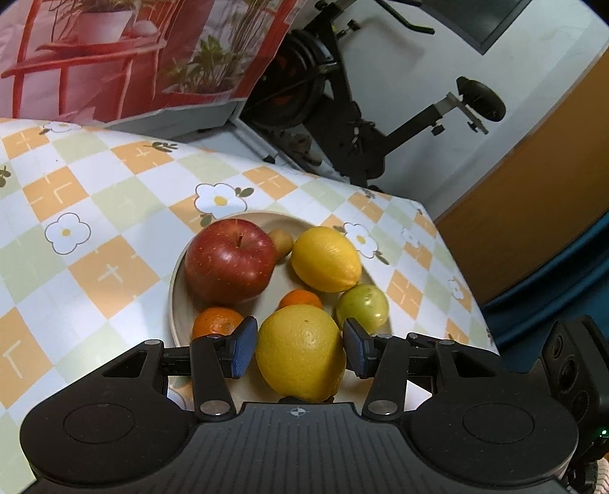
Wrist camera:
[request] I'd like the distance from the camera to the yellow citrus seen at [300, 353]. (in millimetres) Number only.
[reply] 140
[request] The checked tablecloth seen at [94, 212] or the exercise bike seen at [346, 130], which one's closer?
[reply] checked tablecloth
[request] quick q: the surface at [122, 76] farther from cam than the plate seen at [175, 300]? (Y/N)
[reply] Y.
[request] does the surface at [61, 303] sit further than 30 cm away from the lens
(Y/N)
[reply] N.
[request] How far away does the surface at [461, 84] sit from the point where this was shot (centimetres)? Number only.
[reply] 70.2
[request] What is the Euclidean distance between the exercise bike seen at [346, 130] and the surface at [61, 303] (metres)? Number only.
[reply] 1.076
